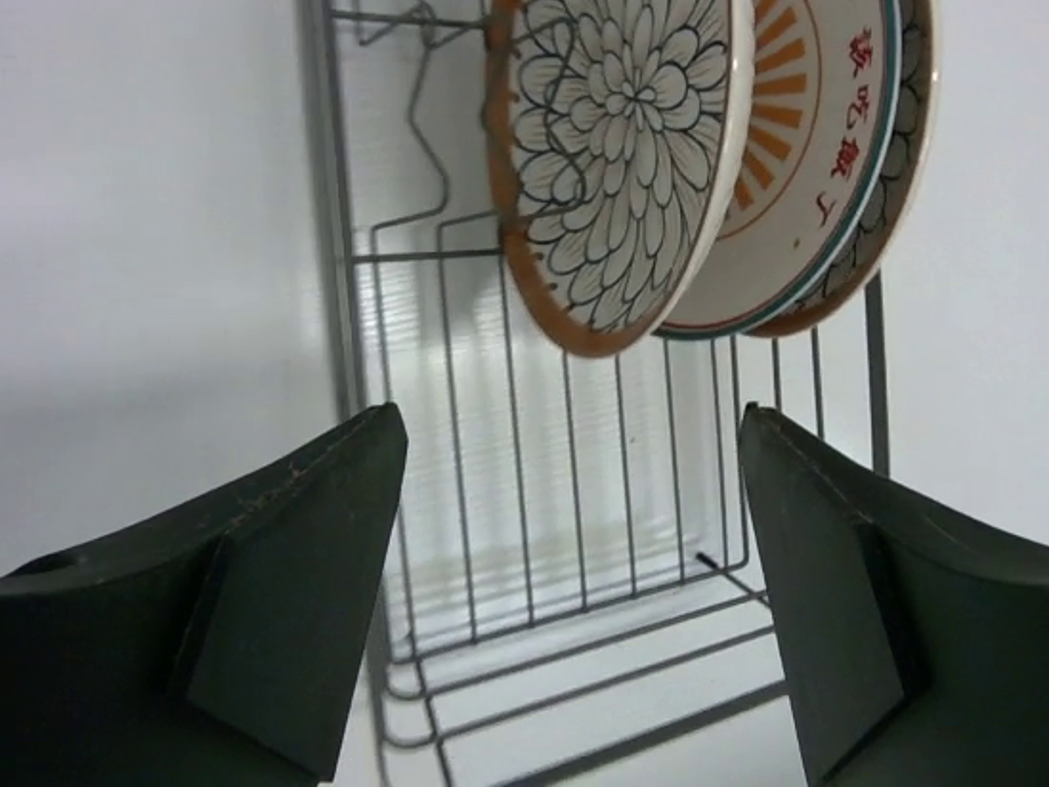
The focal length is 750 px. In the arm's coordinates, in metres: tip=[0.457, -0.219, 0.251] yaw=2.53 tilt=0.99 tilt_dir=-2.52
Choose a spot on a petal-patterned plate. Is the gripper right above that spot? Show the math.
Petal-patterned plate: pixel (620, 75)
Spot straight below the gripper: (363, 386)
Error right in the image ≈ 0.075 m
Error up in the image ≈ 0.123 m
Image right, in the arm's axes = (cos(yaw), sin(yaw)) = (cos(2.53), sin(2.53)) = (-0.819, 0.574)
Image up, in the arm's axes = (-sin(yaw), cos(yaw)) = (-0.574, -0.819)
Move = error right × image right + error up × image up = 0.075 × (-0.819, 0.574) + 0.123 × (-0.574, -0.819) = (-0.132, -0.058) m
Target = tip + move = (0.457, -0.219) + (-0.132, -0.058) = (0.325, -0.277) m
Distance to move = √((-0.132)² + (-0.058)²) = 0.144 m
Lined up (within 0.02 m)? 0.144 ≥ 0.02, so no
